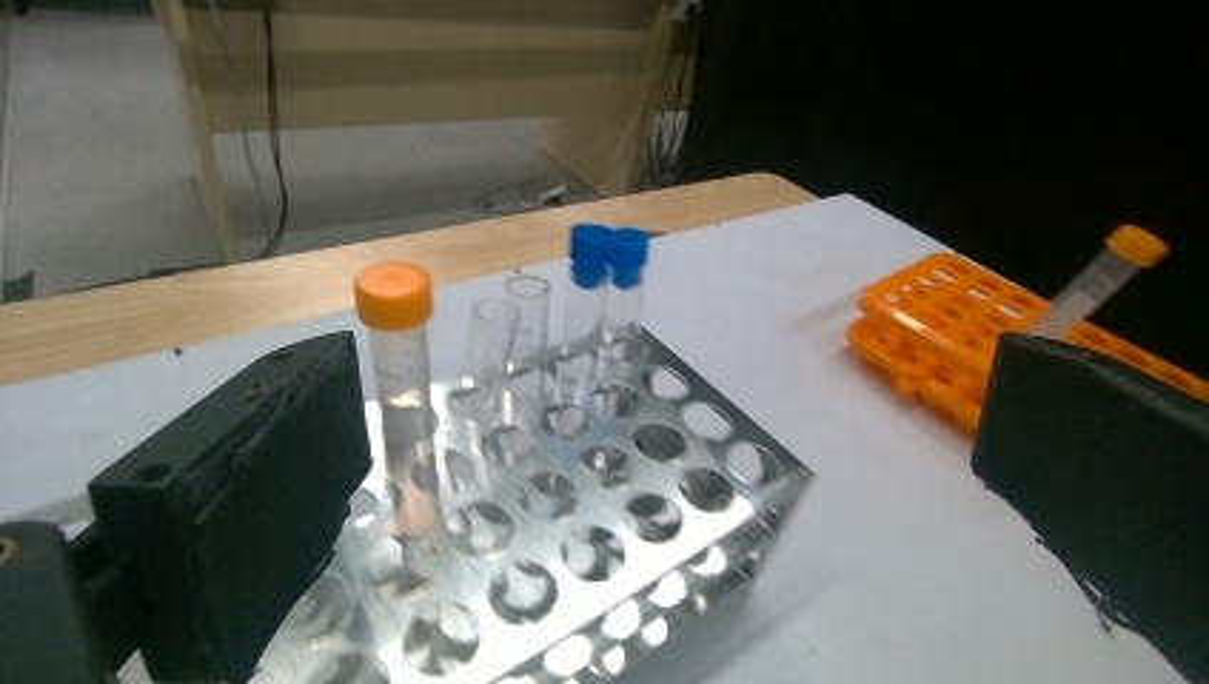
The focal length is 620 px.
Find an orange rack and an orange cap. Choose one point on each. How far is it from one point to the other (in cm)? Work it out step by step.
Orange rack: at (942, 306), depth ~ 38.5 cm
Orange cap: at (392, 283), depth ~ 17.1 cm
Offset across the image ~ 27.0 cm
Depth offset = 38.5 - 17.1 = 21.4 cm
Total distance = sqrt(offset across the image**2 + depth offset**2) = sqrt(27.0**2 + 21.4**2) = 34.5 cm
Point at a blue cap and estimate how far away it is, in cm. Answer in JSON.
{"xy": [631, 240], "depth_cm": 22.4}
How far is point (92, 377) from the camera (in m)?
0.291
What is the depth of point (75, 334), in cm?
33.8
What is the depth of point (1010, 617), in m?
0.272
